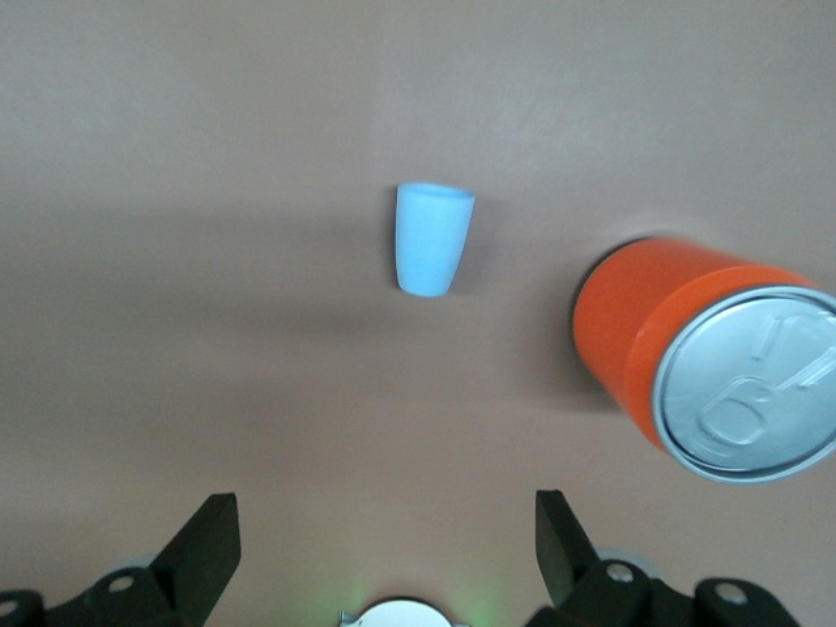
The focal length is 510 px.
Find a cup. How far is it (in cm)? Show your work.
Position in the image: (431, 212)
Opposite edges: (396, 237), (464, 243)
Size in the image = √((464 - 396)² + (243 - 237)²) = 68 px
Actual size ≈ 6.9 cm
Depth = focal length · actual size / size in the image = 510 · 6.9 / 68 = 51.8 cm
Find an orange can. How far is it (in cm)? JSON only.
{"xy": [709, 342], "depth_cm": 37.1}
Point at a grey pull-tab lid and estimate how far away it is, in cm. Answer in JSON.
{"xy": [745, 392], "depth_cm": 38.1}
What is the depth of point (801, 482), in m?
0.635
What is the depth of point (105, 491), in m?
0.667
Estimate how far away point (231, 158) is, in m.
0.540
